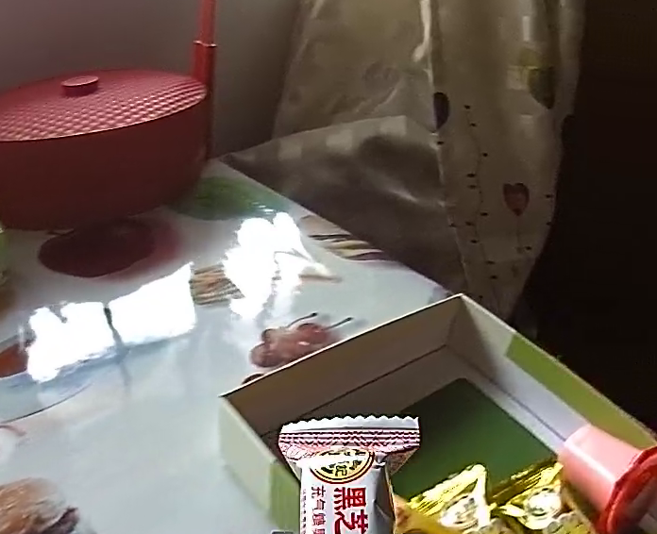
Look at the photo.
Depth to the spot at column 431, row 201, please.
0.671 metres
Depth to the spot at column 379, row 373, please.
0.282 metres
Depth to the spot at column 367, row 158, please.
0.672 metres
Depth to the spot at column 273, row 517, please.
0.210 metres
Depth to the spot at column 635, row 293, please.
0.893 metres
